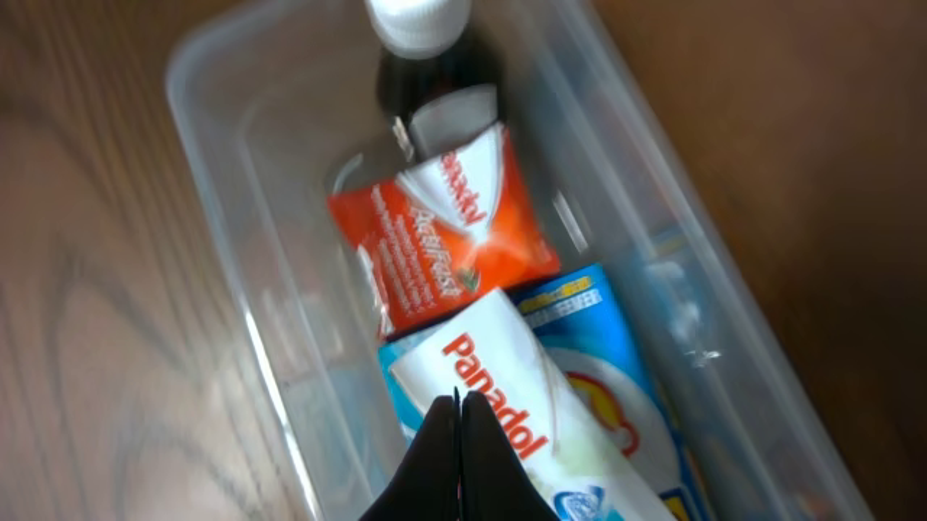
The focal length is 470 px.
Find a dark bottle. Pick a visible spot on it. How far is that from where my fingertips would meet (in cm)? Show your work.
Where the fingertips would meet: at (458, 431), depth ≈ 9.5 cm
Dark bottle: at (439, 78), depth ≈ 16.6 cm
Ahead = object depth − fingertip depth = 16.6 − 9.5 = 7.1 cm
Right of the fingertips ≈ -0.7 cm
Down from the fingertips ≈ -9.9 cm
Distance = √(ahead² + right² + down²) = √(7.1² + (-0.7)² + (-9.9)²) = 12.2 cm
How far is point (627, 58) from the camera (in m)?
0.242
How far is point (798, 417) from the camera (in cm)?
21.2
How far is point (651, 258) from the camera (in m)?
0.227
